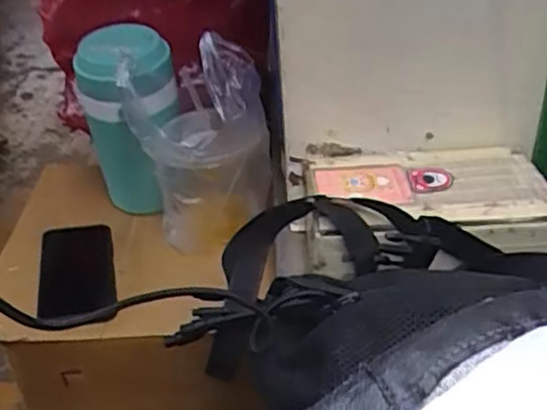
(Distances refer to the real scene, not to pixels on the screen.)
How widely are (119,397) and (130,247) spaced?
187 mm

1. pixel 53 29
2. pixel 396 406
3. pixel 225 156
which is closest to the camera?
pixel 396 406

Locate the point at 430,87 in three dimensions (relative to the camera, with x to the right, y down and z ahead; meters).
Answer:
(0.116, -0.086, 0.482)

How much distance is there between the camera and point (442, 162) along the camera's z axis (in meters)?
0.565

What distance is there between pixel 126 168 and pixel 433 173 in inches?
15.54

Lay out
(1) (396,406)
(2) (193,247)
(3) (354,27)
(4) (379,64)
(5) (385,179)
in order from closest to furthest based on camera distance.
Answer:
1. (1) (396,406)
2. (3) (354,27)
3. (4) (379,64)
4. (5) (385,179)
5. (2) (193,247)

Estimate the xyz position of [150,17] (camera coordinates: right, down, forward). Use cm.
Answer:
(-16.4, -25.0, 86.3)

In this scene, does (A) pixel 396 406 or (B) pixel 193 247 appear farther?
(B) pixel 193 247

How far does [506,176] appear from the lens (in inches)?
20.70

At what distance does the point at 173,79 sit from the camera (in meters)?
0.742

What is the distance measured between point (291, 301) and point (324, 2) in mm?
211

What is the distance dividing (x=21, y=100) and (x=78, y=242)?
2190mm

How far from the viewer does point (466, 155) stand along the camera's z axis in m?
0.567

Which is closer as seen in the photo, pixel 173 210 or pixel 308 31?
pixel 308 31

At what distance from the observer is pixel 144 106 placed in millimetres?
670

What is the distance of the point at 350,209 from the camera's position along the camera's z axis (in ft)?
1.656

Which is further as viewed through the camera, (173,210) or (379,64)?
(173,210)

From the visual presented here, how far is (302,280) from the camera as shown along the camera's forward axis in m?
0.485

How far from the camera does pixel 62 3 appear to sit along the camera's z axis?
840 millimetres

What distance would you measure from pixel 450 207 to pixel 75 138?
6.563 ft

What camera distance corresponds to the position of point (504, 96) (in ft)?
1.696

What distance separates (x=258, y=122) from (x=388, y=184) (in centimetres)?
20.2

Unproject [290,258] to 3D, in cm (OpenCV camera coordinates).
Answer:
(1.8, 5.5, 67.1)
